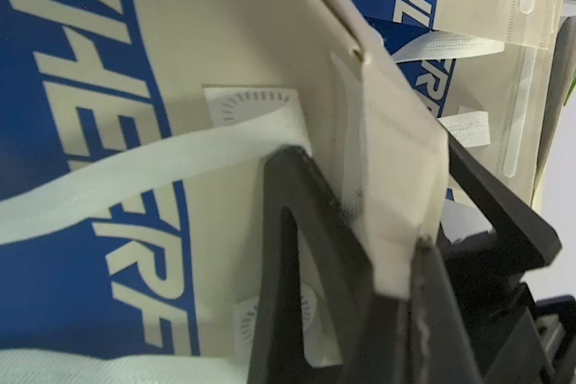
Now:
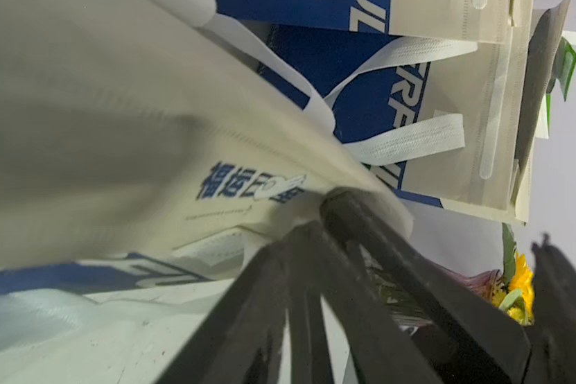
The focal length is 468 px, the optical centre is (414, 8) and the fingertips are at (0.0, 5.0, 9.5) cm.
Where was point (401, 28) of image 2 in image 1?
[445, 24]
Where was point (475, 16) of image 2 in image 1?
[521, 20]
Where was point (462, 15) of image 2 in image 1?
[508, 18]
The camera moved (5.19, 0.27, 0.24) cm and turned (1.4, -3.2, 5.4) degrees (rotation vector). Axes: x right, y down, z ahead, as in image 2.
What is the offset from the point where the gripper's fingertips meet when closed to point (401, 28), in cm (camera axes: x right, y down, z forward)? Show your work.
In image 1: (445, 24)
Lens distortion: small
With the camera's turn undone = (445, 24) rotated by (-1.4, 3.2, -5.4) degrees = (473, 31)
Shift in x = 473 − 401 = 72 px
Pixels from centre = 473 − 414 = 59 px
Depth = (focal length × move right − pixels from centre × move ahead) ÷ shift = (468 × 5.19 − 59 × 0.24) ÷ 72 = (2428.92 − 14.16) ÷ 72 = 2414.76 ÷ 72 = 33.5 cm
Right of the camera = (x − centre x) × depth ÷ focal length = (401 − 414) × 33.5 ÷ 468 = -0.9 cm
Down from the camera = (y − centre y) × depth ÷ focal length = (28 − 8) × 33.5 ÷ 468 = 1.4 cm
Offset = (right, down, depth) − fingertips = (-0.9, 1.4, 33.5) − (0.0, 5.0, 9.5) = (-0.9, -3.6, 24.0) cm
Is that point where the fingertips would close? no
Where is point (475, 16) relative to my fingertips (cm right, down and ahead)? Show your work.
In image 1: (521, 20)
Lens distortion: small
With the camera's turn undone = (521, 20) rotated by (-1.4, 3.2, -5.4) degrees = (550, 20)
Shift in x = 550 − 475 = 75 px
Pixels from centre = 550 − 414 = 136 px
Depth = (focal length × move right − pixels from centre × move ahead) ÷ shift = (468 × 5.19 − 136 × 0.24) ÷ 75 = (2428.92 − 32.64) ÷ 75 = 2396.28 ÷ 75 = 32.0 cm
Right of the camera = (x − centre x) × depth ÷ focal length = (475 − 414) × 32.0 ÷ 468 = 4.2 cm
Down from the camera = (y − centre y) × depth ÷ focal length = (16 − 8) × 32.0 ÷ 468 = 0.5 cm
Offset = (right, down, depth) − fingertips = (4.2, 0.5, 32.0) − (0.0, 5.0, 9.5) = (4.2, -4.5, 22.5) cm
Is that point where the fingertips would close? no
